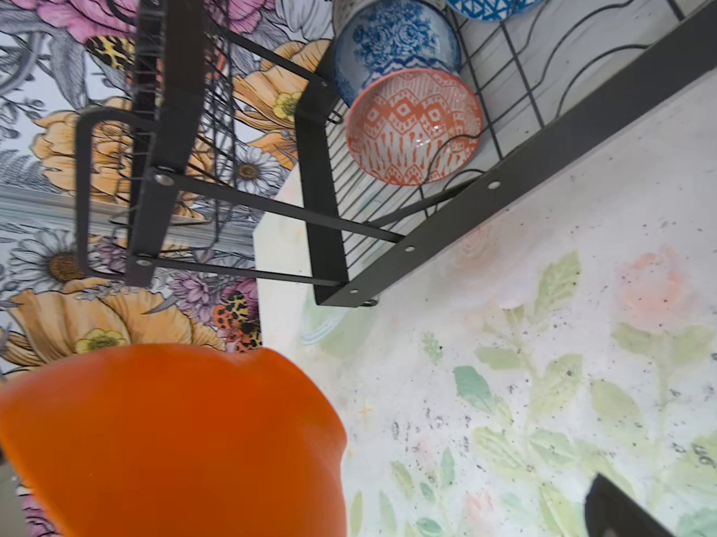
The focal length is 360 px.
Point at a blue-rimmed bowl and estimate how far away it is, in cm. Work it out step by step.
Position in the image: (396, 35)
Endpoints: (334, 62), (451, 27)
Size in pixels = sqrt((451 - 334)^2 + (62 - 27)^2) = 122 px
Real size ≈ 10.5 cm
Distance = focal length * real size / size in pixels = 360 * 10.5 / 122 = 31.0 cm
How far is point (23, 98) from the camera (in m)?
0.478
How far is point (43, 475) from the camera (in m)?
0.066
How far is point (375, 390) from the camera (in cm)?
44.1
